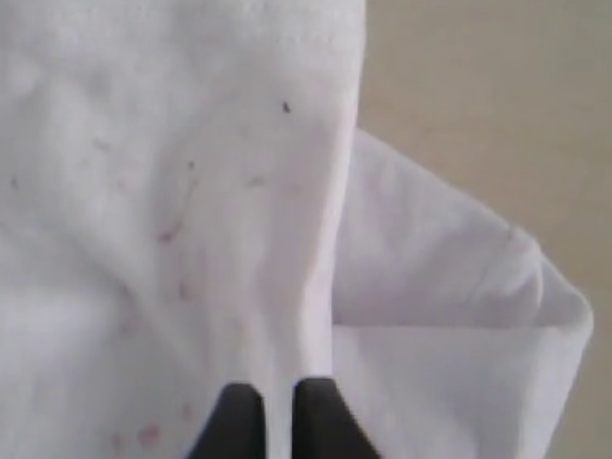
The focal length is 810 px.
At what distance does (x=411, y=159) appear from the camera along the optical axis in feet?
0.63

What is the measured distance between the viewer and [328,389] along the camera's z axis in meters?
0.11

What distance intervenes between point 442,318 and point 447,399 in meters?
0.02

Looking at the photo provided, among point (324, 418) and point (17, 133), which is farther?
point (17, 133)

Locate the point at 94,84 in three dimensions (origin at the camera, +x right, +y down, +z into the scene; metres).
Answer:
(-0.049, -0.034, 0.185)

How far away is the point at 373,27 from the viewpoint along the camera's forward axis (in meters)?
0.20

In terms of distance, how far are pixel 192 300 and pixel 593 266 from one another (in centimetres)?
9.0

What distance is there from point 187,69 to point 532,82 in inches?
3.20

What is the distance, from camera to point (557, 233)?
18.7cm

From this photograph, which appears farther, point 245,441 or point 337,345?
point 337,345

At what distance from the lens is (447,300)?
17.8cm

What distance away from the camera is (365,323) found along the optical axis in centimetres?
18.0

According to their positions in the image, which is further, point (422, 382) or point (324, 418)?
point (422, 382)

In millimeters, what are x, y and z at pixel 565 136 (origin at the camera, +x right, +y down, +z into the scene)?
(60, -22, 191)

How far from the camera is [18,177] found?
0.18 meters

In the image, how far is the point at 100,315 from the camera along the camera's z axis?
0.596ft

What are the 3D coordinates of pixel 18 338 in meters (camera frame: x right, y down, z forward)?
(-0.065, 0.025, 0.182)

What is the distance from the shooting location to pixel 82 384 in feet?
0.59

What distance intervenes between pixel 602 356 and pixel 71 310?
119 millimetres

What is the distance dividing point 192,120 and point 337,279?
49 millimetres

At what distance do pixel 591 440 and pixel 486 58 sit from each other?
90 millimetres
